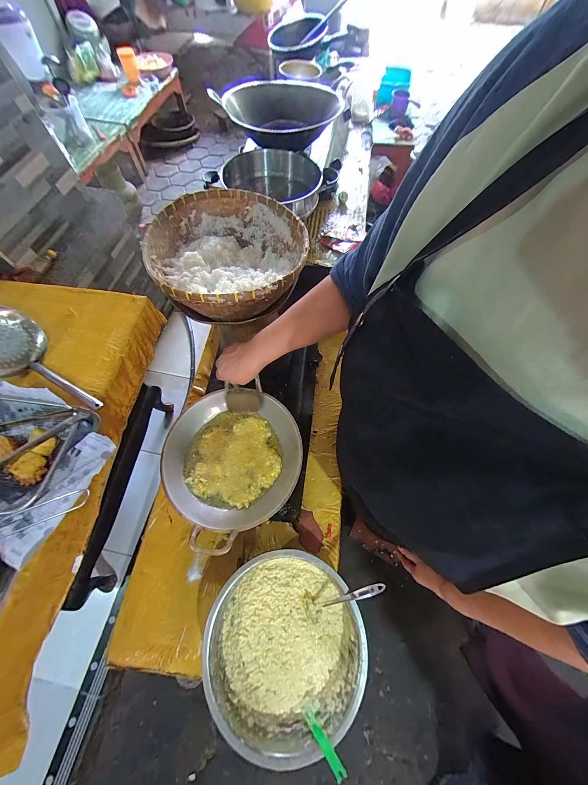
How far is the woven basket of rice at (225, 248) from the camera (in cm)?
58.4
